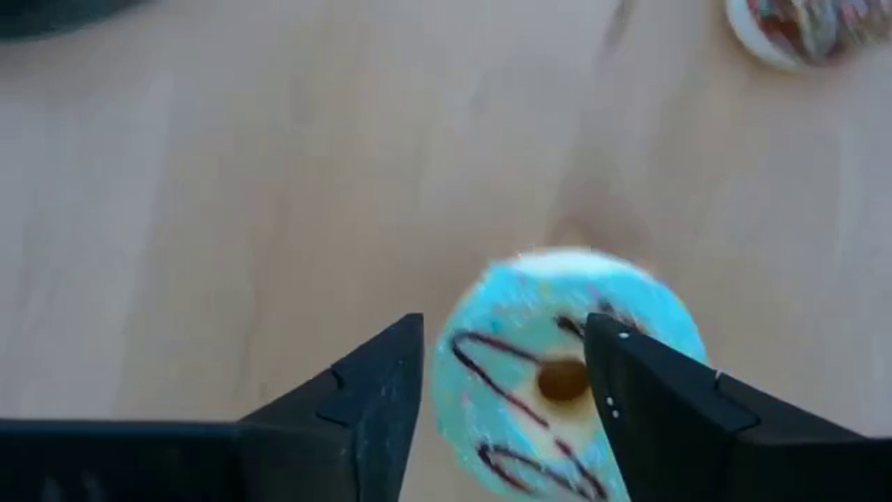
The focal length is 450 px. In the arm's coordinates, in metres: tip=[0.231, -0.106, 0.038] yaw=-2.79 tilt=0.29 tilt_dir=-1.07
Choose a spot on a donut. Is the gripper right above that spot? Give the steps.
Donut: at (519, 423)
Going straight down, the gripper lands at: (489, 321)
Offset right in the image ~ 0.010 m
Offset up in the image ~ -0.031 m
Image right, in the arm's axes = (cos(yaw), sin(yaw)) = (cos(-2.79), sin(-2.79)) = (-0.939, -0.344)
Image up, in the arm's axes = (-sin(yaw), cos(yaw)) = (0.344, -0.939)
Move = offset right * image right + offset up * image up = 0.010 * (-0.939, -0.344) + (-0.031) * (0.344, -0.939) = (-0.020, 0.026) m
New position = tip + move = (0.231, -0.106) + (-0.020, 0.026) = (0.211, -0.080) m
Length of the move = sqrt((-0.020)**2 + 0.026**2) = 0.033 m
Lined up (within 0.02 m)? 0.033 >= 0.02, so no
